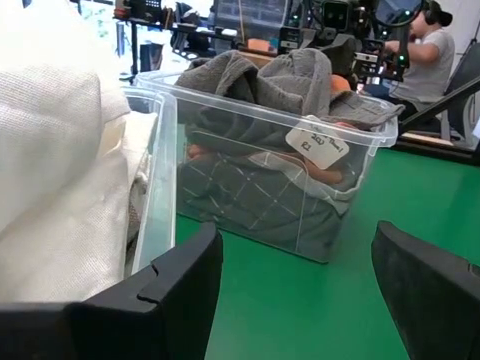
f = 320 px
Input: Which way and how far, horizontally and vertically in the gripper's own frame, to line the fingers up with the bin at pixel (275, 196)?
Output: The gripper should go 0.1 centimeters to the left and 7.8 centimeters down.
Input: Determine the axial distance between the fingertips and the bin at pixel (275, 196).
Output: 22.8 centimeters ahead.
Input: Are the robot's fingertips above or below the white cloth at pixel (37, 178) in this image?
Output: The robot's fingertips appear below the white cloth at pixel (37, 178) in the image.
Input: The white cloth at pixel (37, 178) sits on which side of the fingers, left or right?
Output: Left for the white cloth at pixel (37, 178).
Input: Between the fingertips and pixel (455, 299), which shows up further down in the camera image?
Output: Pixel (455, 299) is further down in the camera image.
